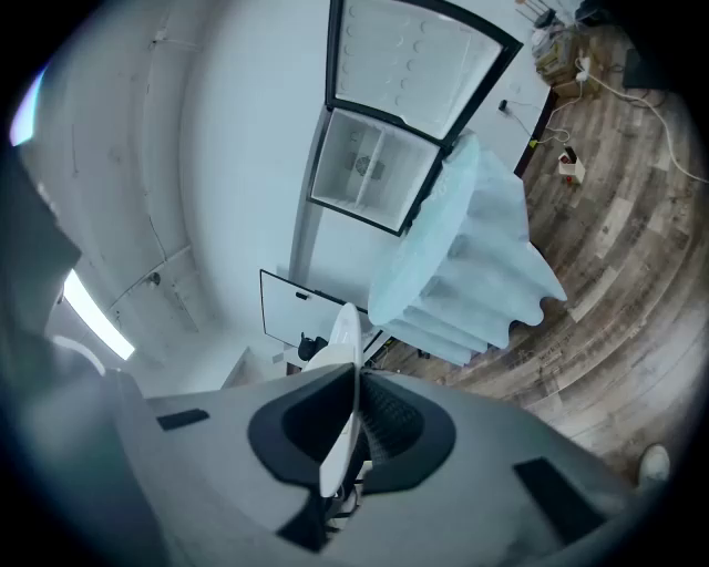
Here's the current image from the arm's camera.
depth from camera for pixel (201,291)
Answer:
219.1 centimetres
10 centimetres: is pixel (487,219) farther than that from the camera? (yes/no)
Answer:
yes
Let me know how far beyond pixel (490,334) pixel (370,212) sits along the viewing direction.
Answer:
33.6 centimetres
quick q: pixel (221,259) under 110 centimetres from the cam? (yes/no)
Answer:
no
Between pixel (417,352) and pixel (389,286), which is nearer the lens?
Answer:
pixel (389,286)
